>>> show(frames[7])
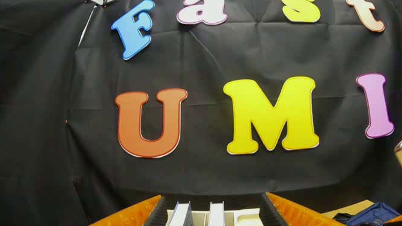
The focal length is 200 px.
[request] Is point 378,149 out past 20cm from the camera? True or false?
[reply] true
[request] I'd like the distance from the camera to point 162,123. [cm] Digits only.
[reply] 68.7
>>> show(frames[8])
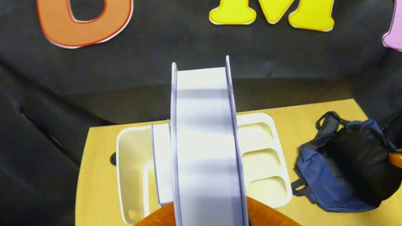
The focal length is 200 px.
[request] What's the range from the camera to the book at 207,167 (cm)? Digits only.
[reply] 10.9
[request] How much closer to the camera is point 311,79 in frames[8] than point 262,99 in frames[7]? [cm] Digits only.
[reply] 10.7
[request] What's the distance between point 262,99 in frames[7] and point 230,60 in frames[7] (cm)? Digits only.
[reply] 21.4
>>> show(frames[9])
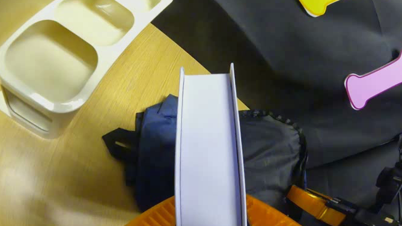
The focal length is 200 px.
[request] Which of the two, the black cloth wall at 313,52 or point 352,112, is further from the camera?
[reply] point 352,112
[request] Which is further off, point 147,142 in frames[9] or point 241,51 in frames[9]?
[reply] point 241,51 in frames[9]
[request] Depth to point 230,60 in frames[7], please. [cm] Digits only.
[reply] 70.3
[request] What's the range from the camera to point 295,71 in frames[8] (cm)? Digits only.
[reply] 51.8
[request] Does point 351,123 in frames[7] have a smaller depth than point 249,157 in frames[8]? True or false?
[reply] false
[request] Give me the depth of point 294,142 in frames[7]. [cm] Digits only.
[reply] 60.4
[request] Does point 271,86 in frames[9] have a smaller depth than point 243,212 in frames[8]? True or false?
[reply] false
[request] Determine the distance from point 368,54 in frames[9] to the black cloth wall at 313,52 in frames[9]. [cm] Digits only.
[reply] 17.9
